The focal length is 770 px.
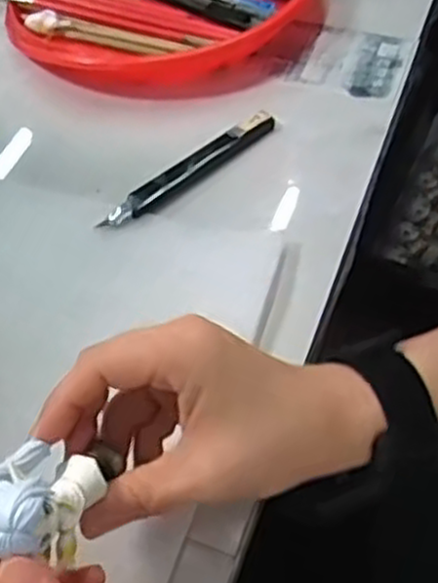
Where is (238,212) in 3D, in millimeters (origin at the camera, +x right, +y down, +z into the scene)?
(11, -47, 456)

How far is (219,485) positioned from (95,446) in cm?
5.2

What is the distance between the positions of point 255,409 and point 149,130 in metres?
0.262

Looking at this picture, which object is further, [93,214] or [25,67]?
[25,67]

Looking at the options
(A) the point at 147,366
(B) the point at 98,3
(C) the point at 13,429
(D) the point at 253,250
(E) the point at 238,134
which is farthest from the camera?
(B) the point at 98,3

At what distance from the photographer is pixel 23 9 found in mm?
578

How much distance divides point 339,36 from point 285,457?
0.368 metres

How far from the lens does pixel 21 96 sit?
1.737 feet

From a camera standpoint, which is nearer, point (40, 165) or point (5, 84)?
point (40, 165)

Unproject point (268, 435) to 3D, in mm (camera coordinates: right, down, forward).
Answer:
(18, 54, 298)

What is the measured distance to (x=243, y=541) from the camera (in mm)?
339

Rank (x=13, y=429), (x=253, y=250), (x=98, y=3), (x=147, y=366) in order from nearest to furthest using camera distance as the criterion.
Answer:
(x=147, y=366) → (x=13, y=429) → (x=253, y=250) → (x=98, y=3)

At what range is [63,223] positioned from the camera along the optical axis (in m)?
0.446

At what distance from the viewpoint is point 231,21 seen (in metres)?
0.563

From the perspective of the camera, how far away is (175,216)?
1.475 ft

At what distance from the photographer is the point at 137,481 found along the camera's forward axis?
0.295 m

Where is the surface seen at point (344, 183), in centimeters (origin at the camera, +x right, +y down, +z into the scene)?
(7.6, -6.6, 47.6)

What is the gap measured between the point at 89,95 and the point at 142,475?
316 millimetres

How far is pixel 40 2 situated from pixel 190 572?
43.9 centimetres

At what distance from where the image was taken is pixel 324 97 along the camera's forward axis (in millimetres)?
527

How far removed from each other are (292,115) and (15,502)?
0.335m

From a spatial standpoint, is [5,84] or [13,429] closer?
[13,429]

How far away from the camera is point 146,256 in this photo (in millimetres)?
435
